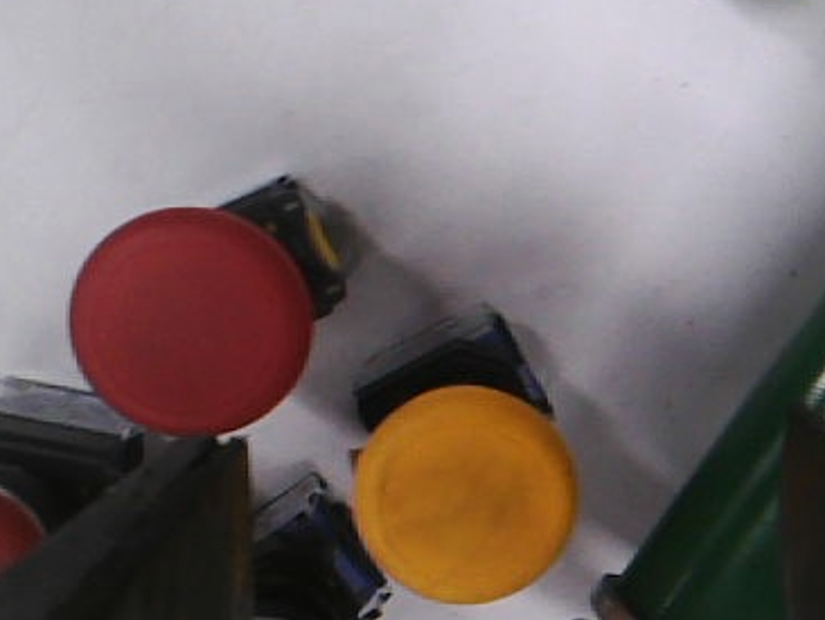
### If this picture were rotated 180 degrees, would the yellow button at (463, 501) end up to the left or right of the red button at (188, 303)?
left

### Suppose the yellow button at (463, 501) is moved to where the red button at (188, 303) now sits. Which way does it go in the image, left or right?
left

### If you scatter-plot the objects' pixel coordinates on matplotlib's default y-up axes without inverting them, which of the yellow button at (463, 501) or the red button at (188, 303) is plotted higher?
the yellow button

